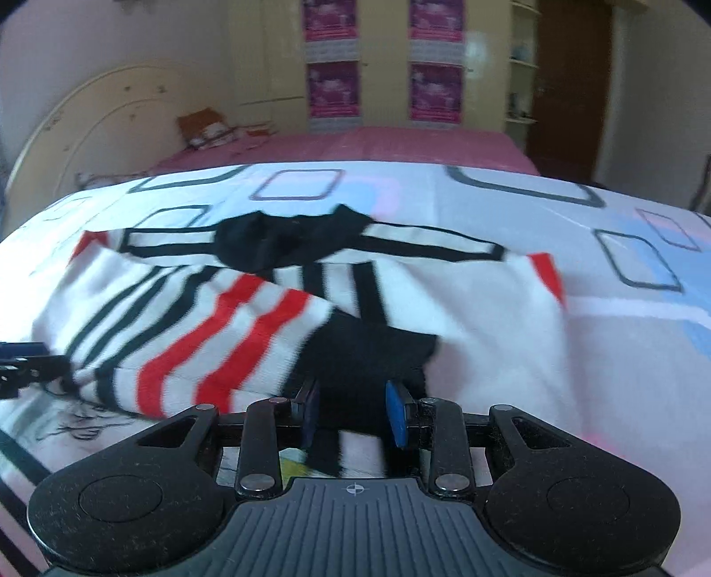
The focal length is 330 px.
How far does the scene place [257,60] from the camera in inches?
75.32

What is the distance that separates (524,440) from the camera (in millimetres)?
74

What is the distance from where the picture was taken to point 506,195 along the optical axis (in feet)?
1.235

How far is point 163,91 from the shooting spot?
1.326 m

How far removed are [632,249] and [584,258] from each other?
0.329 ft

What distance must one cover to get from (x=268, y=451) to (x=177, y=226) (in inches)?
14.41

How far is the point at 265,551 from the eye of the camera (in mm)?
40

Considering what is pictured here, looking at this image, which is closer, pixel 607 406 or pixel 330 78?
pixel 607 406

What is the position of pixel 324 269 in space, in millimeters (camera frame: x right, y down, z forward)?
(-23, -28, 240)

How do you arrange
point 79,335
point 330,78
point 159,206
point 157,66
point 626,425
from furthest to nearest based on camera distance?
point 330,78
point 157,66
point 159,206
point 79,335
point 626,425

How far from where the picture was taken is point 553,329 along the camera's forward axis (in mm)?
182

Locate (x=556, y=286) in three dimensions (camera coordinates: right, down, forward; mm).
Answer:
(149, -16, 214)

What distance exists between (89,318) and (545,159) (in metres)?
3.324

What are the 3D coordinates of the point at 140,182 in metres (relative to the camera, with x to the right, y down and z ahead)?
(-0.434, -0.252, 0.532)

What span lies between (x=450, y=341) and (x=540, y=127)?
10.237 feet

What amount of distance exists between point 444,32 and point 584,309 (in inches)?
95.60

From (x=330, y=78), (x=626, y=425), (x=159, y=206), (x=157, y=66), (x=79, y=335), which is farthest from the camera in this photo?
(x=330, y=78)

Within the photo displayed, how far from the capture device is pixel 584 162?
7.987 ft

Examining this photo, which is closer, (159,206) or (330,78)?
(159,206)

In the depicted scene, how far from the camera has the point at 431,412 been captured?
3.57 inches

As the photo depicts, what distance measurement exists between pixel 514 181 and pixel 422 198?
0.173 metres

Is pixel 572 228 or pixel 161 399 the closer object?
pixel 161 399

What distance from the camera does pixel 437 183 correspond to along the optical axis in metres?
0.395
